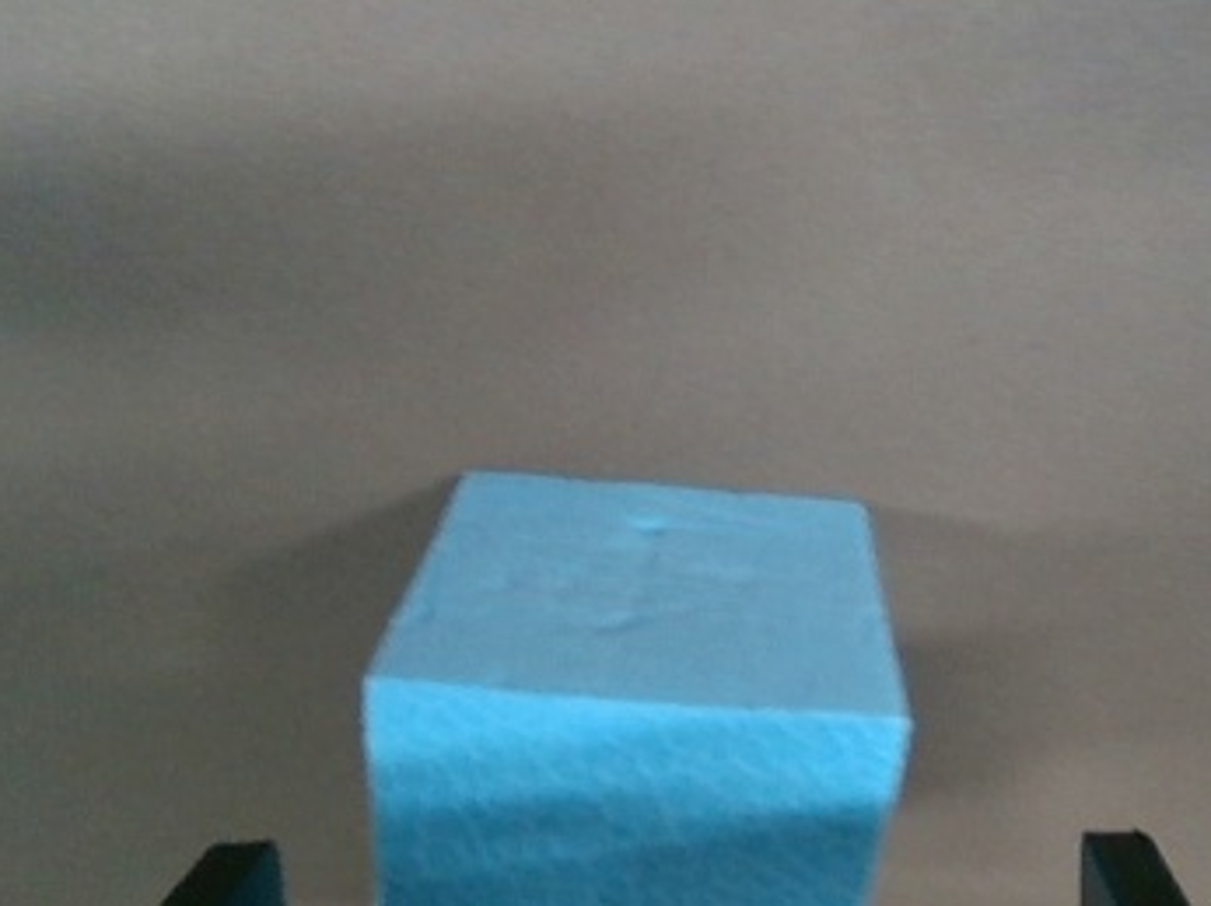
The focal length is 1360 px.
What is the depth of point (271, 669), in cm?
19.7
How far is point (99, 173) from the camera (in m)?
0.175
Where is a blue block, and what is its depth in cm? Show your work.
Location: (638, 701)
Edge pixels: (373, 789), (883, 822)
Span in pixels = sqrt((883 - 373)**2 + (822 - 789)**2) = 511 px
Actual span ~ 5.2 cm
Depth = focal length * actual span / span in pixels = 1360 * 5.2 / 511 = 13.8 cm
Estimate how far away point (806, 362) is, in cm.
18.6
